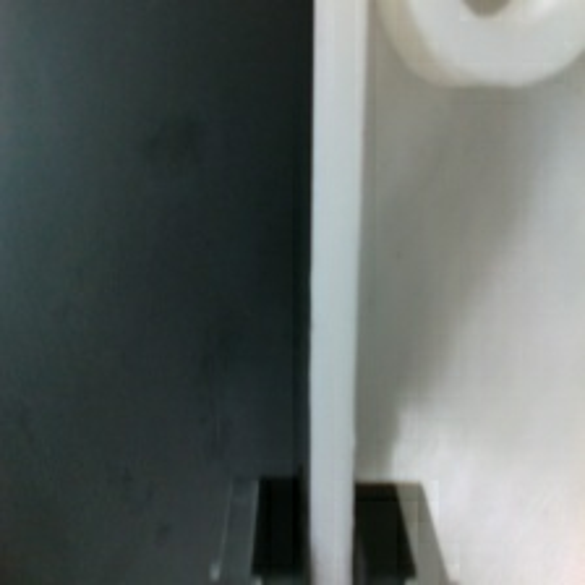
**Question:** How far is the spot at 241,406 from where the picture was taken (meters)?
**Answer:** Maybe 0.109 m.

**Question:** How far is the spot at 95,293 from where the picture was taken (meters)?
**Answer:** Maybe 0.108 m.

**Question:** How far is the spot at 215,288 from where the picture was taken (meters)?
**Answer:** Maybe 0.105 m.

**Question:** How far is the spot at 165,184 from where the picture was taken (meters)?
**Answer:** Maybe 0.102 m.

